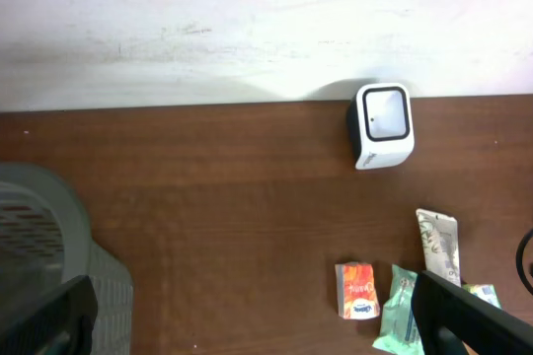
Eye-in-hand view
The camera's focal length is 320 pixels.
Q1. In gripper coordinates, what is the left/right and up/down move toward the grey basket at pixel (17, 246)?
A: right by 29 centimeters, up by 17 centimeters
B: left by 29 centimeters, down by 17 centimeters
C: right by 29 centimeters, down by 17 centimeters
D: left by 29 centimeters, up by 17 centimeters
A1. B

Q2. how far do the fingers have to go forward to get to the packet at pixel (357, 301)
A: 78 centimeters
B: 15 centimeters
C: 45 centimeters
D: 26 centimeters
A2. D

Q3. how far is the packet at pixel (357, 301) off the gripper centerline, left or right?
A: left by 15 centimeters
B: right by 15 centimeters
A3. B

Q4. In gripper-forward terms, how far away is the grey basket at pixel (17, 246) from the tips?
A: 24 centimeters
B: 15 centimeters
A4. A

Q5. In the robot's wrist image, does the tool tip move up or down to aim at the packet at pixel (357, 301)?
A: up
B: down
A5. B

